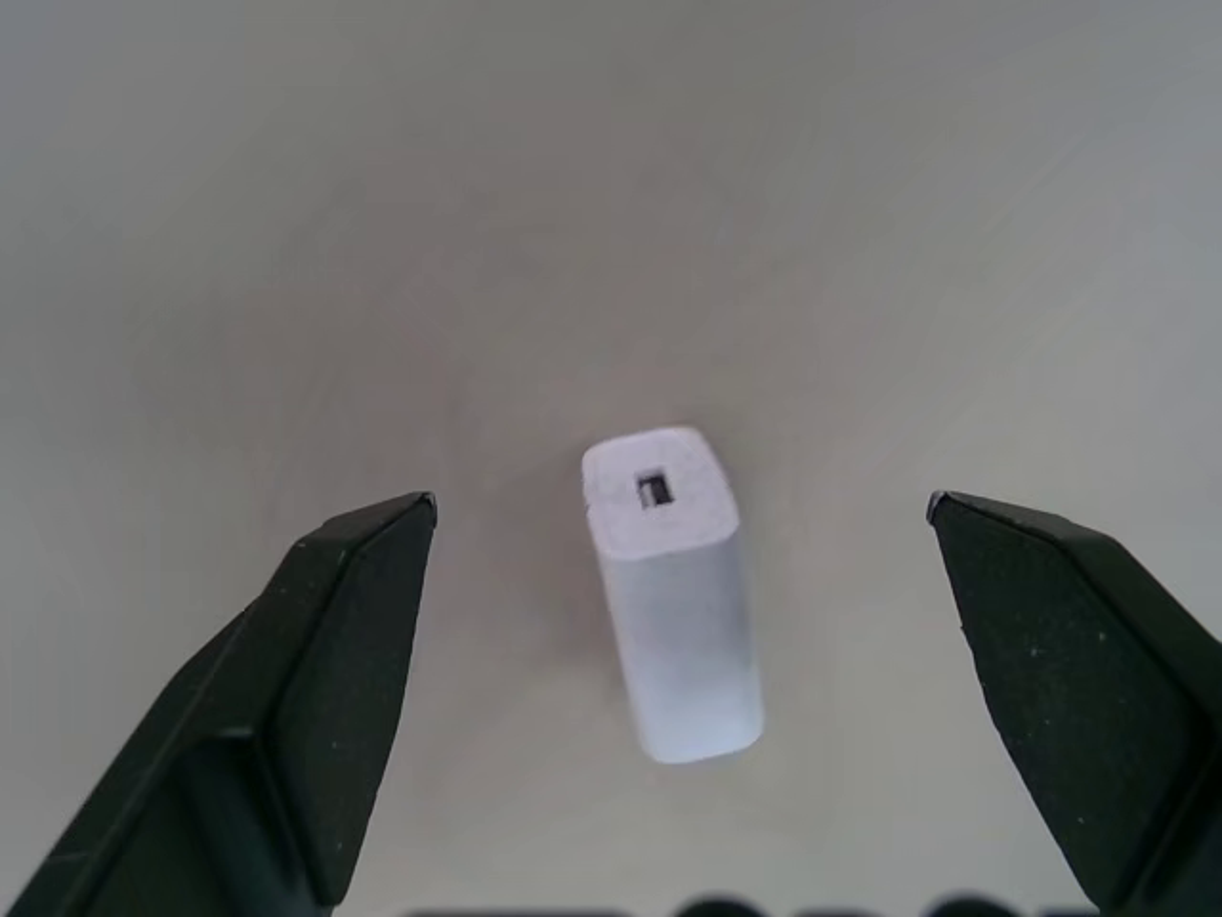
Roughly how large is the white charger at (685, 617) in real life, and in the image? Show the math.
True span ≈ 5.1 cm
Opposite edges: (643, 433), (718, 755)
Span in the image = √((718 − 643)² + (755 − 433)²) = 331 px
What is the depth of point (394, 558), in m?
0.087
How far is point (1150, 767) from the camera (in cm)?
6.3
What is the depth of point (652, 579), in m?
0.099
